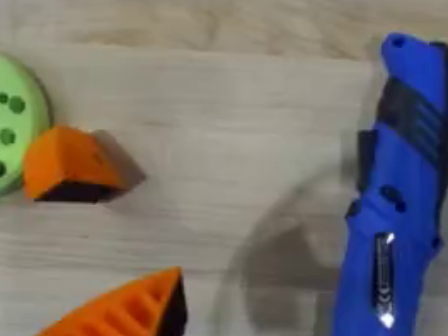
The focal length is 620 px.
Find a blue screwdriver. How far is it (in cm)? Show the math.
Location: (390, 224)
Edge pixels: (348, 229), (440, 244)
Size in the image = √((440 - 348)² + (244 - 229)²) = 93 px
True size ≈ 5.4 cm
Depth = focal length × true size / size in the image = 620 × 5.4 / 93 = 36.0 cm
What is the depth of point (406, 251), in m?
0.339
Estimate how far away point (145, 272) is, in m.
0.382
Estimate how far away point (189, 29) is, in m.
0.373
